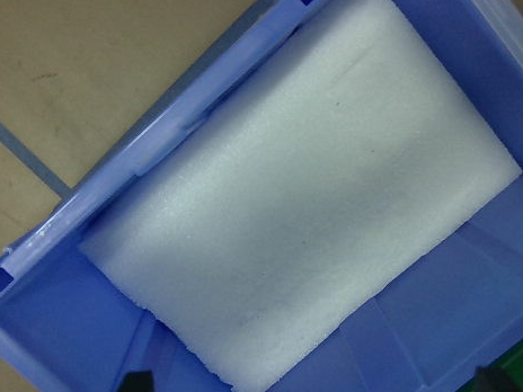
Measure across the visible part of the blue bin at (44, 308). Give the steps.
True size ≈ 19.8 cm
Opposite edges: (180, 95), (454, 389)
Apparent size = √((454 - 180)² + (389 - 95)²) = 402 px
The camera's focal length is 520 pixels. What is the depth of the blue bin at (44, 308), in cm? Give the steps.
Depth = focal length × true size / apparent size = 520 × 19.8 / 402 = 25.6 cm
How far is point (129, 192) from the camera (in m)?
0.342
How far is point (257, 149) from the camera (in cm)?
34.2
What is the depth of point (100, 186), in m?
0.232
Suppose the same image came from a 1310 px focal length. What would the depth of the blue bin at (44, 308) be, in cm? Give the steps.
Depth = focal length × true size / apparent size = 1310 × 19.8 / 402 = 64.5 cm
